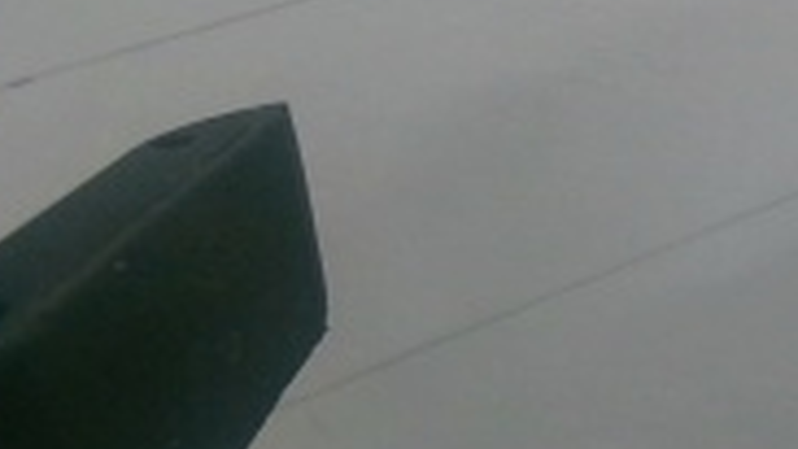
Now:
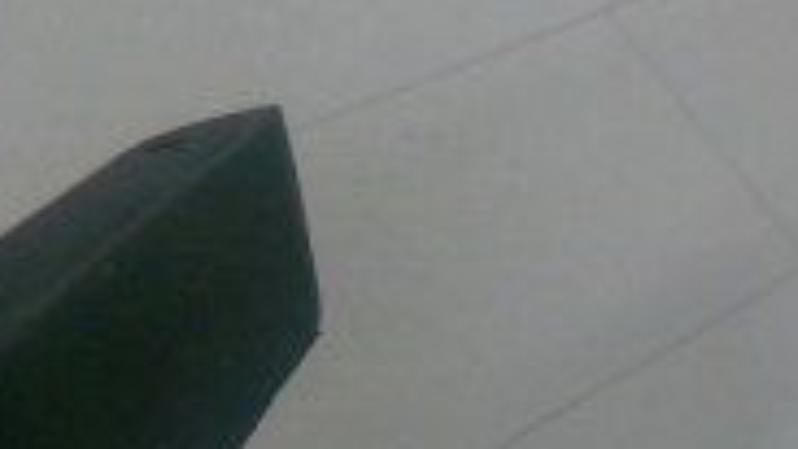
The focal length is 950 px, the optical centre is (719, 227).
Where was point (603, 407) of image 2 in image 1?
[772, 222]
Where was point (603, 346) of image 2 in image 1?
[775, 167]
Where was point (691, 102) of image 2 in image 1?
out of view
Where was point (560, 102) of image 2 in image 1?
out of view
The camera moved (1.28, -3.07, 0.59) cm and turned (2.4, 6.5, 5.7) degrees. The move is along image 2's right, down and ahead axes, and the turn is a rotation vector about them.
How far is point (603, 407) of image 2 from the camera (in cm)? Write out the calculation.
Same point in image 1: (772, 222)
Lens distortion: small
Without the rotation = (772, 222) rotated by (-2.4, -6.5, -5.7) degrees = (665, 262)
Parallax in y = 262 - 407 = -145 px
Pixels from centre = 262 - 227 = 35 px
Depth = (focal length × move down - pixels from centre × move ahead) / parallax = (950 × (-3.07) - 35 × 0.59) / (-145) = (-2916.5 - 20.65) / (-145) = -2937.15 / (-145) = 20.3 cm
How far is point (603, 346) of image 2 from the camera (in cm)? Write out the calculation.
Same point in image 1: (775, 167)
Lens distortion: small
Without the rotation = (775, 167) rotated by (-2.4, -6.5, -5.7) degrees = (663, 207)
Parallax in y = 207 - 346 = -139 px
Pixels from centre = 207 - 227 = -20 px
Depth = (focal length × move down - pixels from centre × move ahead) / parallax = (950 × (-3.07) - (-20) × 0.59) / (-139) = (-2916.5 - (-11.8)) / (-139) = -2904.7 / (-139) = 20.9 cm
